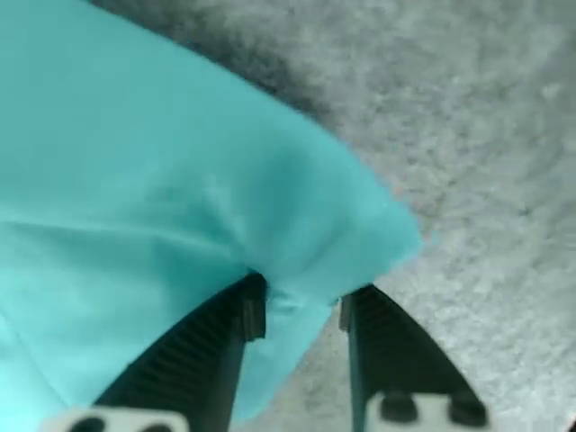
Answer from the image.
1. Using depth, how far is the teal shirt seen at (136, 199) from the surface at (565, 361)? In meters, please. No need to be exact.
~0.17m
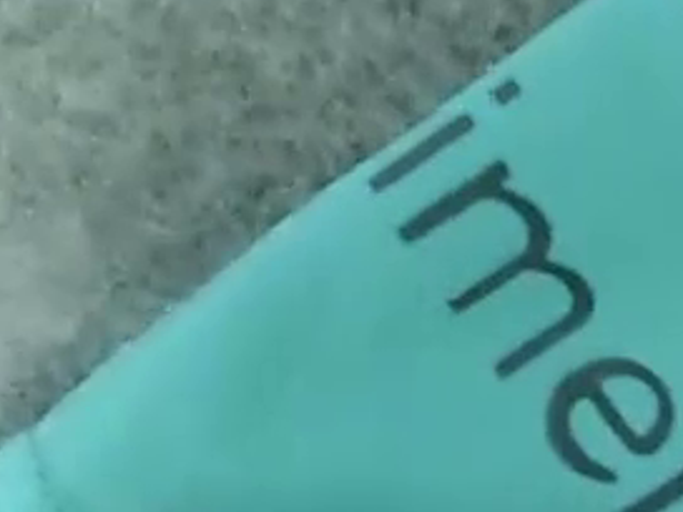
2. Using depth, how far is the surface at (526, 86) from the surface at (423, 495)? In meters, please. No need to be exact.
~0.05m
